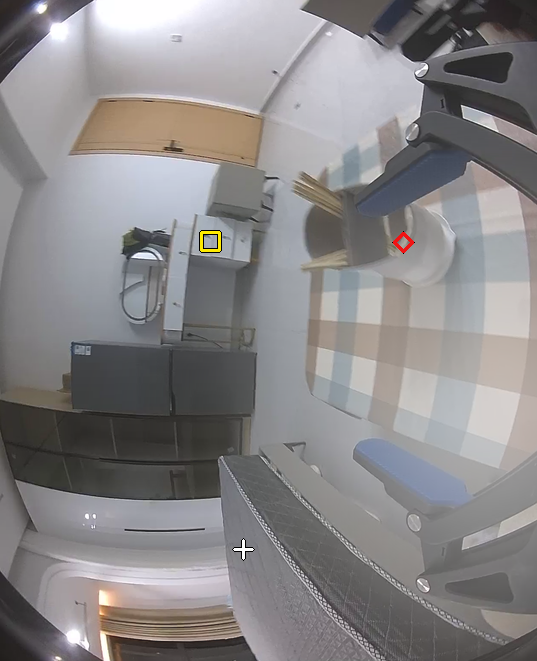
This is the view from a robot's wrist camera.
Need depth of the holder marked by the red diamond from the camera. 243 millimeters or so.
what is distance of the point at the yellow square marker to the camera The camera is 1918 millimeters from the point at the yellow square marker.
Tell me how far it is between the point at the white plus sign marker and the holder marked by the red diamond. The distance is about 1158 millimeters.
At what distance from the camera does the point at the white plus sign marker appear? I'd estimate 796 millimeters.
